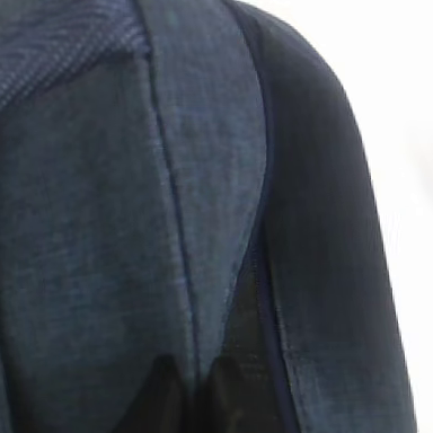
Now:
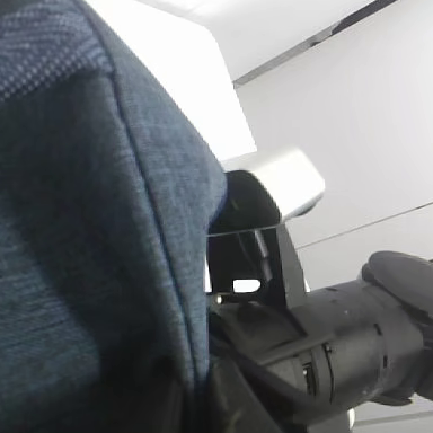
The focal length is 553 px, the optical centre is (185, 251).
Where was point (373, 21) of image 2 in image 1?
out of view
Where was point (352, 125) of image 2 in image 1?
out of view
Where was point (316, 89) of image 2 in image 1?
out of view
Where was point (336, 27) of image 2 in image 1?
out of view
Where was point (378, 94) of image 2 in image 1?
out of view
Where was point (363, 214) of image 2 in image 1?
out of view
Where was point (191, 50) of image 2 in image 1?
out of view
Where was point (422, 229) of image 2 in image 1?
out of view
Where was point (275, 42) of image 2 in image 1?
out of view
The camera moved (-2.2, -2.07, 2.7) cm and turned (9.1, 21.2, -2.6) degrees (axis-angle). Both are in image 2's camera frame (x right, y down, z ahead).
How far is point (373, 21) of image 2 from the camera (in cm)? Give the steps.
Same point in image 1: out of view, so can't triangulate
Depth ≈ 91.2 cm
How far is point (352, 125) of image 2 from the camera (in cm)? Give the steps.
Same point in image 1: out of view, so can't triangulate
Depth ≈ 96.8 cm
